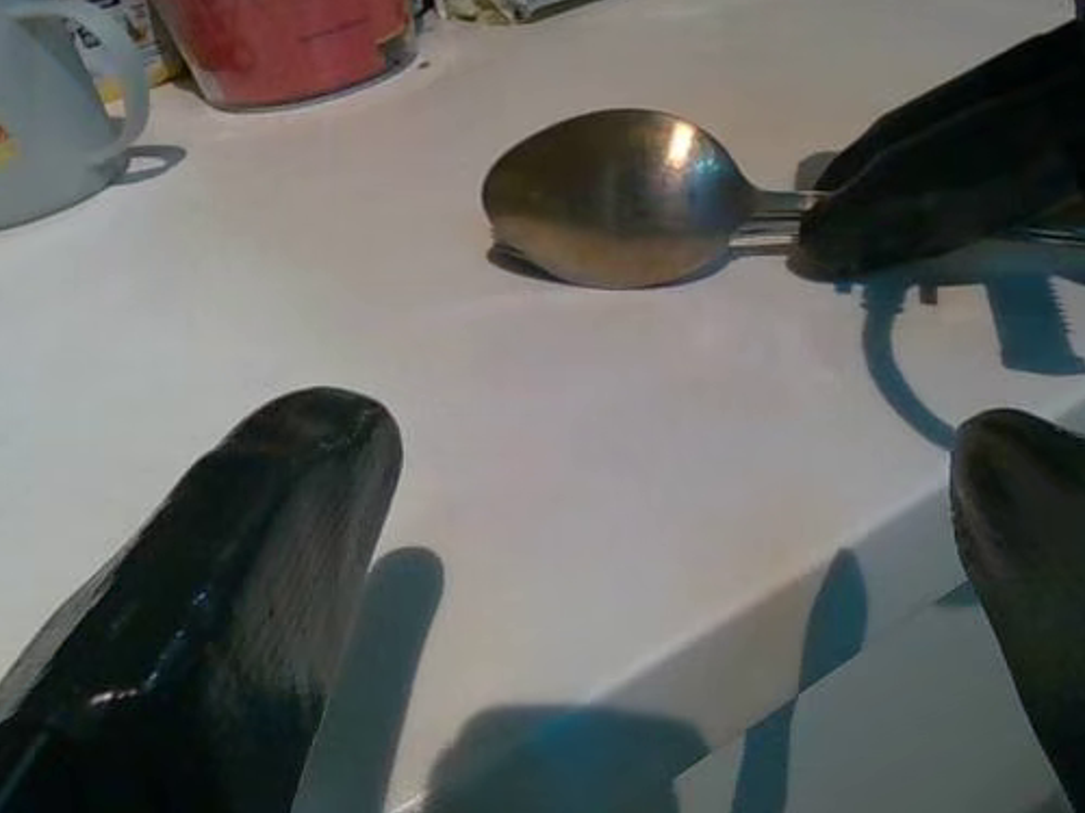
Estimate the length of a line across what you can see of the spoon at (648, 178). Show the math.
Actual span ≈ 4.3 cm
Opposite edges: (648, 109), (648, 287)
Span in the image = 287 − 109 = 178 px
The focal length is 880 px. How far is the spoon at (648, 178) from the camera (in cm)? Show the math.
Distance from the camera = focal length × actual span ÷ span in the image = 880 × 4.3 ÷ 178 = 21.3 cm
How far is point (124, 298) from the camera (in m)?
0.264
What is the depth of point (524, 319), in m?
0.219
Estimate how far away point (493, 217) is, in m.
0.234
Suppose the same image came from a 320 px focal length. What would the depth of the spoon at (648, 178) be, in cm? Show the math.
Distance from the camera = focal length × actual span ÷ span in the image = 320 × 4.3 ÷ 178 = 7.7 cm
